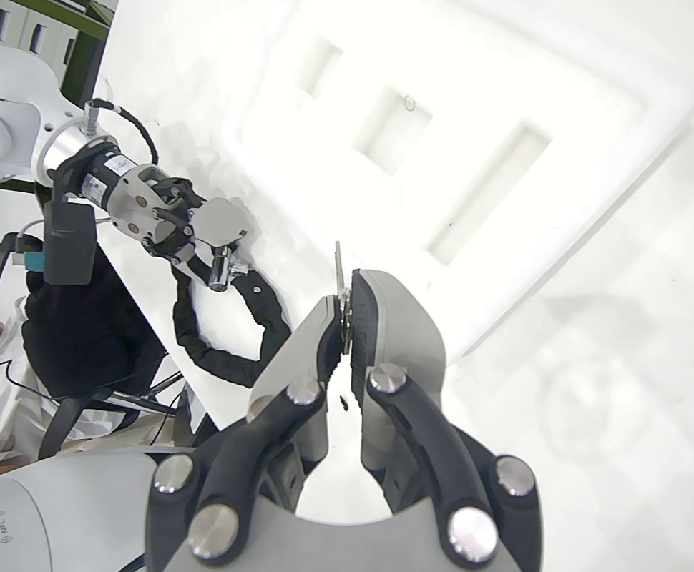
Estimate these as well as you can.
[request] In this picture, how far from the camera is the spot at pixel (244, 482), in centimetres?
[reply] 6 centimetres
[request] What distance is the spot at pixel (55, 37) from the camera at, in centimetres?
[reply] 158 centimetres
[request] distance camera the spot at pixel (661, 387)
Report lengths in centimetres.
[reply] 19 centimetres
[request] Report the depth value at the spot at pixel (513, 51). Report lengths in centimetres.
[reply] 19 centimetres
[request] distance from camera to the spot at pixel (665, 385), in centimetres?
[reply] 19 centimetres
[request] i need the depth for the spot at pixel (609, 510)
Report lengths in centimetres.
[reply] 20 centimetres
